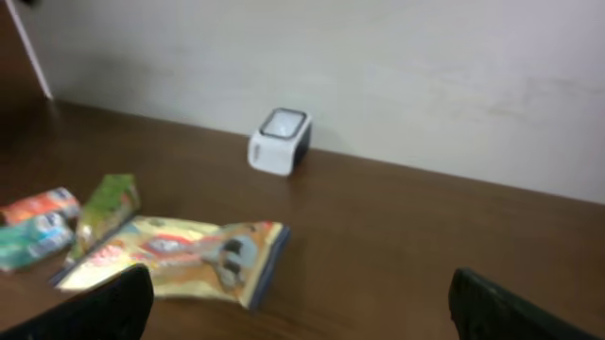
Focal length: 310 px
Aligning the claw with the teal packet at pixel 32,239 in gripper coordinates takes 32.7 cm to the left and 16.0 cm down.
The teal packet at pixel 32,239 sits 42.8 cm from the gripper's fingertips.
